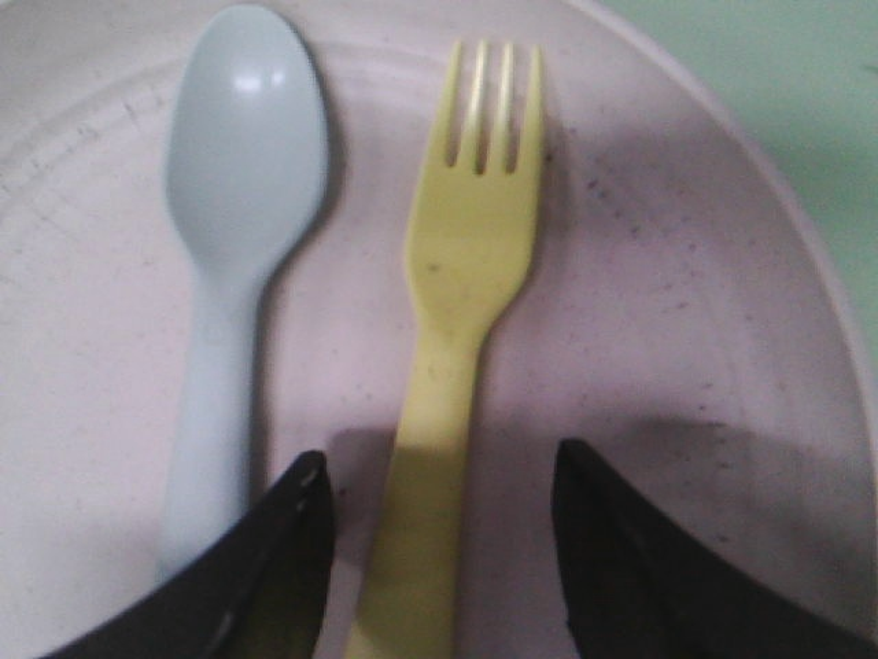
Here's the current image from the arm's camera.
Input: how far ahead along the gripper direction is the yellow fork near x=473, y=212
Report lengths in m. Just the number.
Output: 0.035
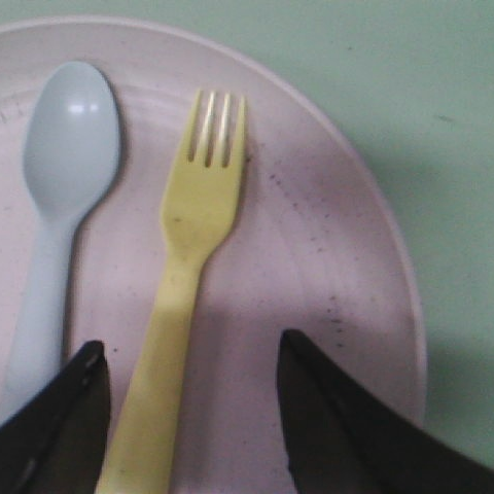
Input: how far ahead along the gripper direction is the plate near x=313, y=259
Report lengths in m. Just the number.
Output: 0.064
